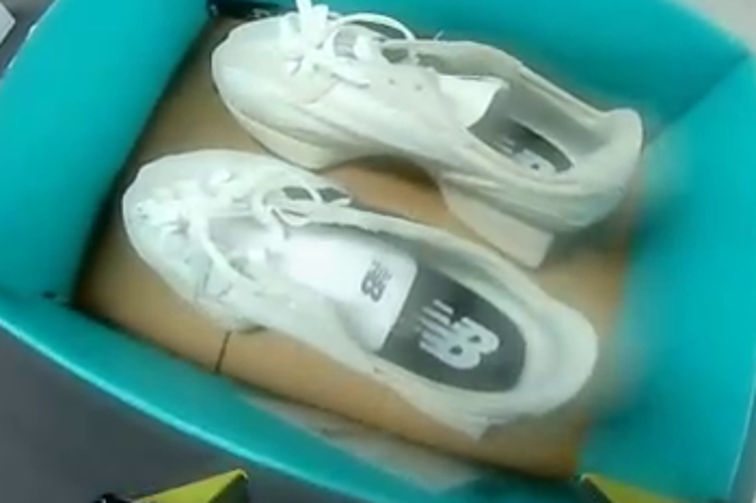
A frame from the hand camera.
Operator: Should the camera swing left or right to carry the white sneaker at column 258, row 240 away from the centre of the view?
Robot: right
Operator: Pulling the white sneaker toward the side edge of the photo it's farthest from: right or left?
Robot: right
